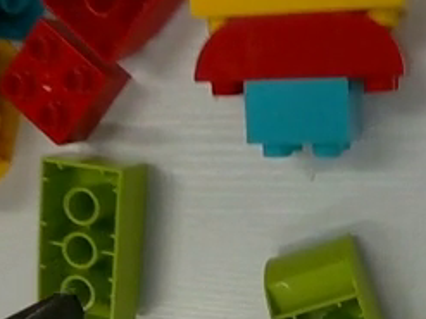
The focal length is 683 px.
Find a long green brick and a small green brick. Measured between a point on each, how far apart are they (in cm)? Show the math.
Long green brick: pixel (90, 243), depth ≈ 23.5 cm
Small green brick: pixel (330, 318), depth ≈ 22.8 cm
Difference in the image plane ≈ 8.6 cm
Depth difference = 23.5 - 22.8 = 0.7 cm
Total distance = √(difference in the image plane² + depth difference²) = √(8.6² + 0.7²) = 8.6 cm
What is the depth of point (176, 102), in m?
0.240
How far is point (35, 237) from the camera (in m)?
0.265
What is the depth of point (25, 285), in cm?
27.0
